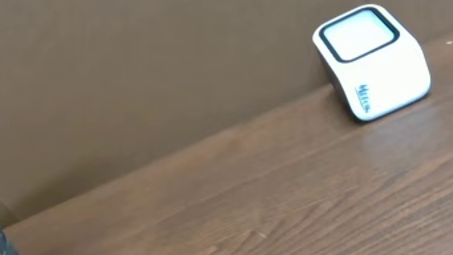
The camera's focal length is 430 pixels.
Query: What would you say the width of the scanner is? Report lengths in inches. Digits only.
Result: 3.7
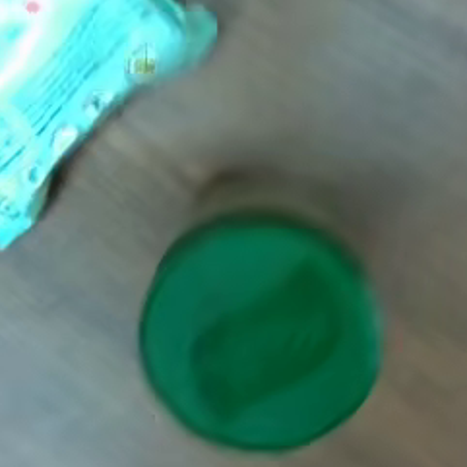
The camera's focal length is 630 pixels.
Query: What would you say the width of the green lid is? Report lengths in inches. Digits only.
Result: 2.5
